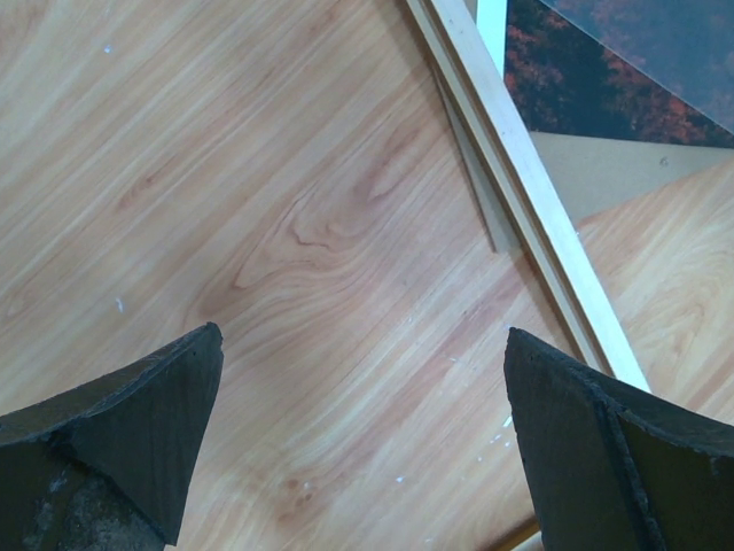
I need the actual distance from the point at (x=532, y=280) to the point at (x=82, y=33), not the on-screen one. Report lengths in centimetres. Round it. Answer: 27 cm
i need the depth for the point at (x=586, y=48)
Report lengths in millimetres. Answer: 277 mm
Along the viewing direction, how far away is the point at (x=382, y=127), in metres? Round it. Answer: 0.27 m
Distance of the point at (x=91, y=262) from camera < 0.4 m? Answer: Yep
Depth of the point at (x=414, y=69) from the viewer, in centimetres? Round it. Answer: 27 cm
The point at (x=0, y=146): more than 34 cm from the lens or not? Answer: Nope
